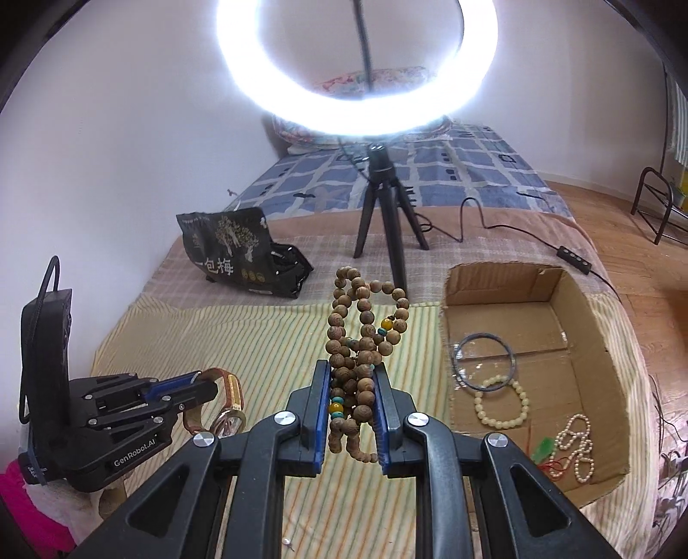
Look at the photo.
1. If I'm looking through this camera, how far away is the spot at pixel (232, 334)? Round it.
Around 36 cm.
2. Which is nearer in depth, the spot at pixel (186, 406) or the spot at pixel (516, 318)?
It looks like the spot at pixel (186, 406) is nearer.
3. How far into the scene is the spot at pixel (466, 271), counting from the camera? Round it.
That's 28 cm.
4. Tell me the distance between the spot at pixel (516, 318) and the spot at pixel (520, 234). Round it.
Straight line: 21 cm.
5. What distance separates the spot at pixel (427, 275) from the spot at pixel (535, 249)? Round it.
approx 21 cm
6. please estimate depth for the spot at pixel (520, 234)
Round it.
Its depth is about 39 cm.
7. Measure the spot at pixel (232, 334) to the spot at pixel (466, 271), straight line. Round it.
My estimate is 32 cm.
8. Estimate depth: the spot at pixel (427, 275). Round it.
Looks like 37 cm.
